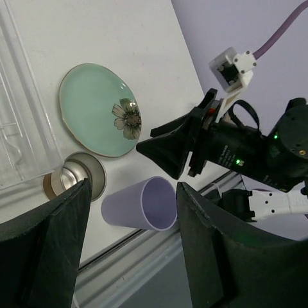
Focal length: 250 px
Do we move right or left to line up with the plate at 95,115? left
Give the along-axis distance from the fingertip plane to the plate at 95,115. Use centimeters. 30.4
